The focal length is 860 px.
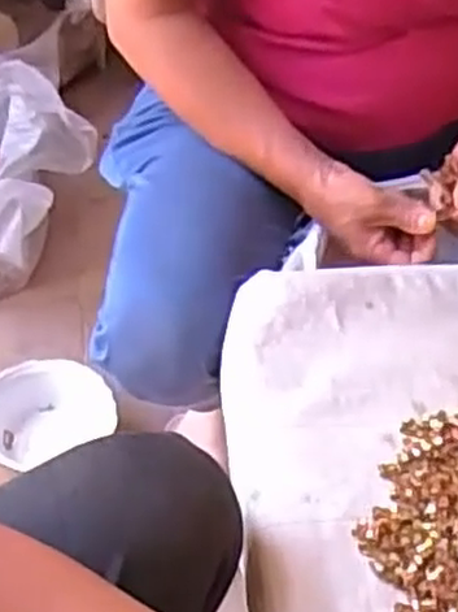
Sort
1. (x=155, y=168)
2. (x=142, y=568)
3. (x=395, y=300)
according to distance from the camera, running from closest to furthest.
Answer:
(x=142, y=568) < (x=395, y=300) < (x=155, y=168)

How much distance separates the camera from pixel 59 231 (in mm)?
1376

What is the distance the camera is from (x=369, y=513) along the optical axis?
0.58 m

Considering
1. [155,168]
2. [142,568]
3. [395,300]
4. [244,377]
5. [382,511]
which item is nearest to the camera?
[142,568]

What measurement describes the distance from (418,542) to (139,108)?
52.6cm

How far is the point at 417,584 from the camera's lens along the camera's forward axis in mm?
544

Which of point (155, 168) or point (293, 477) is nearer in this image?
point (293, 477)

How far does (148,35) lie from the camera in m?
0.81

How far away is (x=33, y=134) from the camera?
49.53 inches

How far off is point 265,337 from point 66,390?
0.48m

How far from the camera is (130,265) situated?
0.77 metres

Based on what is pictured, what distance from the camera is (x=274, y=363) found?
67.5 centimetres

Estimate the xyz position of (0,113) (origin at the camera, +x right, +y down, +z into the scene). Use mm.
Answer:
(-353, -291, 1366)

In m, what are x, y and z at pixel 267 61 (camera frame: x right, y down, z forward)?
(0.031, -0.216, 0.851)

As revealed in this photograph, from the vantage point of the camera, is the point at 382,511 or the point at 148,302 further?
the point at 148,302

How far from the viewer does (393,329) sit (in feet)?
2.34

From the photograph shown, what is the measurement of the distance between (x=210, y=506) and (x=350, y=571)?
0.403ft

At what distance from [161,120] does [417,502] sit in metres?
0.45

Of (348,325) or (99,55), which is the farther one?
(99,55)

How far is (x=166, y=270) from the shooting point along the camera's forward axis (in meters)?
0.77

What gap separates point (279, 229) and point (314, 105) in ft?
0.41

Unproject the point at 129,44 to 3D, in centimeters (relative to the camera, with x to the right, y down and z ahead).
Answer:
(-9.4, -23.1, 83.2)

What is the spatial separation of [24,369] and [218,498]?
0.65 m
